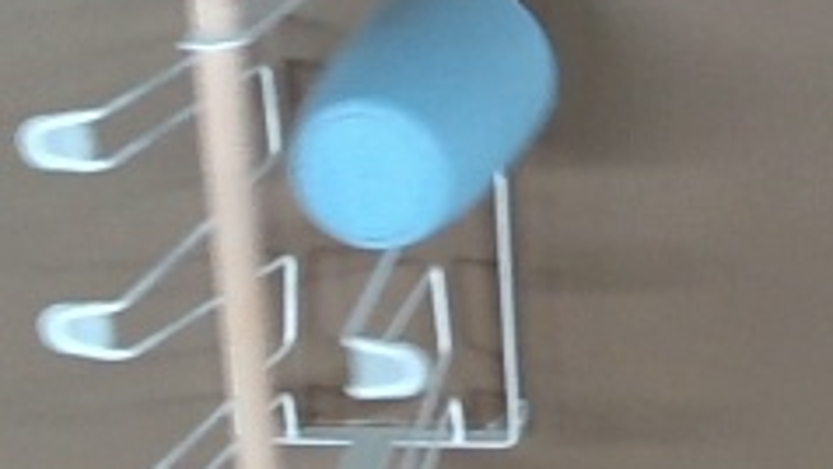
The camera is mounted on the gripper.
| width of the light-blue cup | 70 mm |
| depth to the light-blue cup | 438 mm |
